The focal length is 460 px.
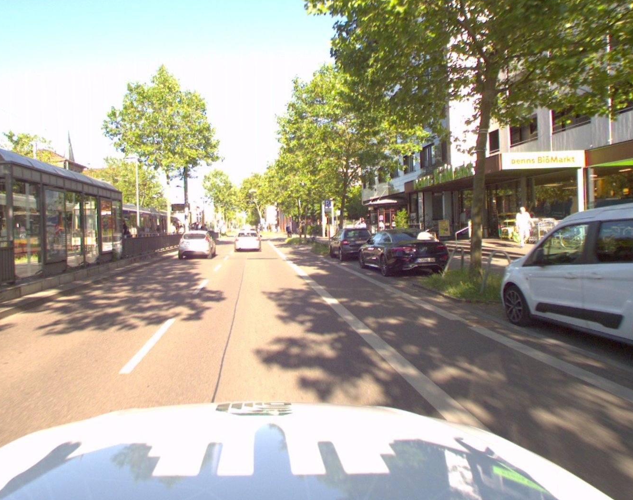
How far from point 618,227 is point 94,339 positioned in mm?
6683

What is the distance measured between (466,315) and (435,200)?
1303 inches

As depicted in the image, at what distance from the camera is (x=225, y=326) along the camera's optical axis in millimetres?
7242

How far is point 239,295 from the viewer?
417 inches

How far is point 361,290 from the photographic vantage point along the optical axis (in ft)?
38.6

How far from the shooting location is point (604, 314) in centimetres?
598

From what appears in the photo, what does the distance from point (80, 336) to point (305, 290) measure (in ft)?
20.0

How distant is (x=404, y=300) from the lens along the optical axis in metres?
10.2

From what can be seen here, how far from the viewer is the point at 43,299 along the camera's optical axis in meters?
9.03

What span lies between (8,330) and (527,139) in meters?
28.4

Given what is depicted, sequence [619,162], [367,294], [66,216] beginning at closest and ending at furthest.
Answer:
1. [367,294]
2. [66,216]
3. [619,162]

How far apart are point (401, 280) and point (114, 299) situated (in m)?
7.73

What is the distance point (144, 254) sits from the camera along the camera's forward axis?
20237 millimetres

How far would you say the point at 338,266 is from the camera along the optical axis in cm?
1843

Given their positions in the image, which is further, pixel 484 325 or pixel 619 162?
pixel 619 162

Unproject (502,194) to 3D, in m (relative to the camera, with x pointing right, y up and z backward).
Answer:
(9.84, 3.09, -27.04)

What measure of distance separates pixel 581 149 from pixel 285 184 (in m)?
25.9

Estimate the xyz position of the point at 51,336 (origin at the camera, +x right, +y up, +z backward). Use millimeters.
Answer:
(-3895, -1253, -6297)

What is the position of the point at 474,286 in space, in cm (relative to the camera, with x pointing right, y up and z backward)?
(322, -73, -1049)

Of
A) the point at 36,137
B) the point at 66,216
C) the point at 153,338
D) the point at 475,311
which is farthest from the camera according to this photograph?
the point at 36,137

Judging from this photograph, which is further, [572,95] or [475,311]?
[572,95]

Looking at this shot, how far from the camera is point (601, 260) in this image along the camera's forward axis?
19.9 ft

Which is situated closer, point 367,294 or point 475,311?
point 475,311
